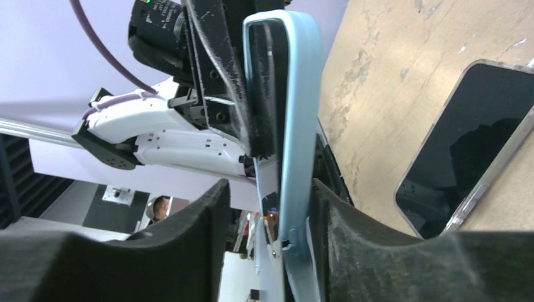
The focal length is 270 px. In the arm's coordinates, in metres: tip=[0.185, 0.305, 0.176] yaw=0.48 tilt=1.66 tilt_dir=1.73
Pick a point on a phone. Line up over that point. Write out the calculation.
Phone: pixel (479, 132)
Where the gripper would land: (519, 238)
Gap right in the image ≈ 0.041 m (measured parallel to the ground, though from here the point appears left of the landing spot)
Gap up in the image ≈ 0.064 m
Image right, in the arm's axes = (cos(yaw), sin(yaw)) = (cos(0.48), sin(0.48)) = (0.887, 0.462)
Image up, in the arm's axes = (-sin(yaw), cos(yaw)) = (-0.462, 0.887)
Move = gap right × image right + gap up × image up = 0.041 × (0.887, 0.462) + 0.064 × (-0.462, 0.887) = (0.007, 0.076) m
Target = tip + move = (0.185, 0.305) + (0.007, 0.076) = (0.192, 0.381) m
Distance to move = √(0.007² + 0.076²) = 0.076 m
Lined up before the move (within 0.02 m)? 0.076 ≥ 0.02, so no
